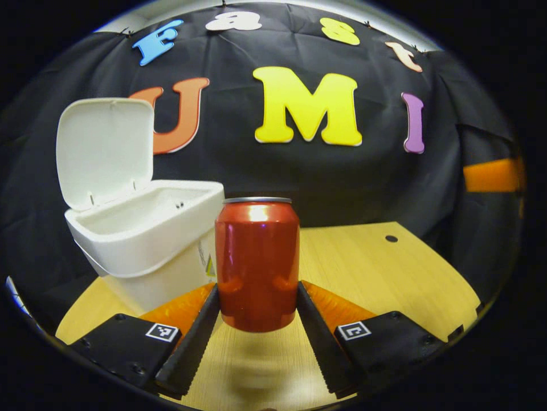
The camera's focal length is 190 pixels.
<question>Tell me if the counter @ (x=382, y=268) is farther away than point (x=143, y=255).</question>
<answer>Yes</answer>
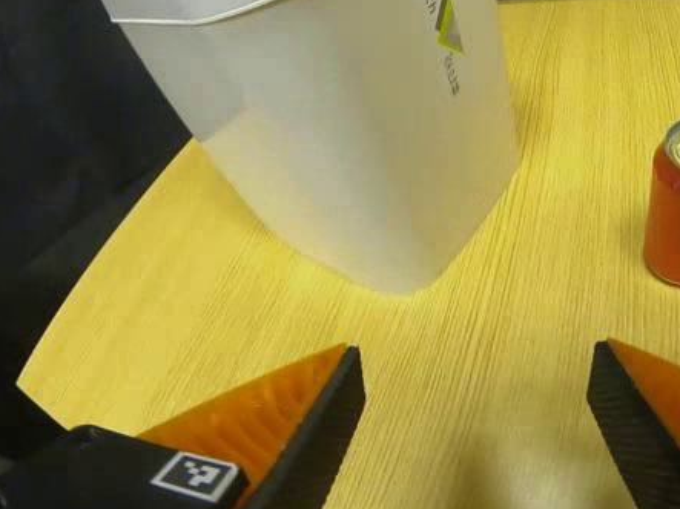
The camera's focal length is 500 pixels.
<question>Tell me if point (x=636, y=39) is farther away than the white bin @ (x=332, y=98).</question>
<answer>Yes</answer>
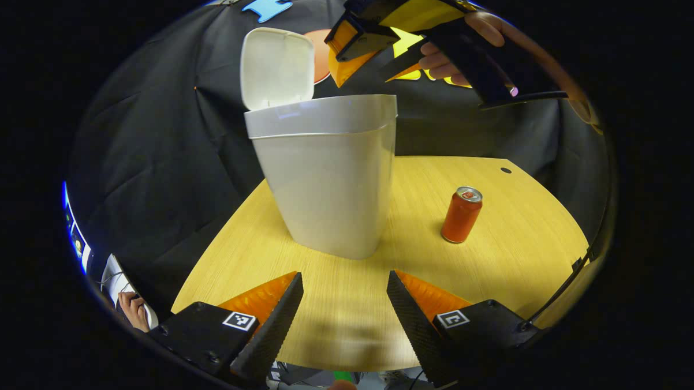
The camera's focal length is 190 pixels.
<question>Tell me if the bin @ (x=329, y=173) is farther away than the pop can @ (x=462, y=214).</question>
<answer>No</answer>
